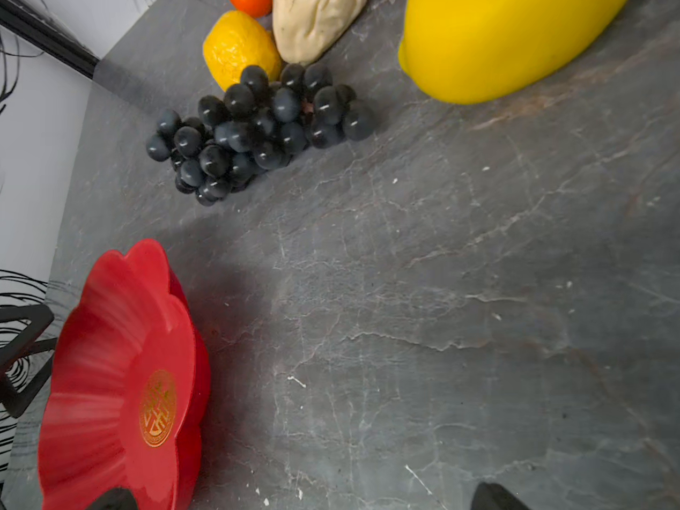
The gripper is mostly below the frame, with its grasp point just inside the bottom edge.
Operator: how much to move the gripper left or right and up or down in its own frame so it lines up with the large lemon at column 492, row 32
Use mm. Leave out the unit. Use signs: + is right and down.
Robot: (68, -110)
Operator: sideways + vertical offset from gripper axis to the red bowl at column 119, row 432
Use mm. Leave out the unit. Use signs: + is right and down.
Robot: (-177, 170)
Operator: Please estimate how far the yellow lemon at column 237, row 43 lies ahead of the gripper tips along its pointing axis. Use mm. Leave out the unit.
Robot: 240
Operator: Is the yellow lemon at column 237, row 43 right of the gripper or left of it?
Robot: left
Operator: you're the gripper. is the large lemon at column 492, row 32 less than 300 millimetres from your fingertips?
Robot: yes
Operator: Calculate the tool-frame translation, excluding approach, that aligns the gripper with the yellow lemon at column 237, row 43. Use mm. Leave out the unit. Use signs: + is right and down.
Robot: (-49, -125)
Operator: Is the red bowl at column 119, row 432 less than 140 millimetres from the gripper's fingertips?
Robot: no
